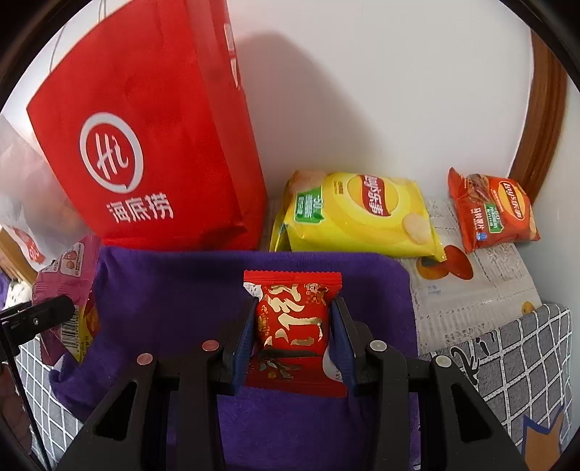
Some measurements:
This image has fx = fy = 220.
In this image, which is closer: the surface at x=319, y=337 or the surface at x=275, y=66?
The surface at x=319, y=337
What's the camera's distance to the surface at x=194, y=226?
19.1 cm
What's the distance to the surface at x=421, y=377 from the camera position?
6.1 cm
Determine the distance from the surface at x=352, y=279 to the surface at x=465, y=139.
28.3 cm
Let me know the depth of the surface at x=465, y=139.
23.1 cm
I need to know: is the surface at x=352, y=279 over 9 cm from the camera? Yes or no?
Yes
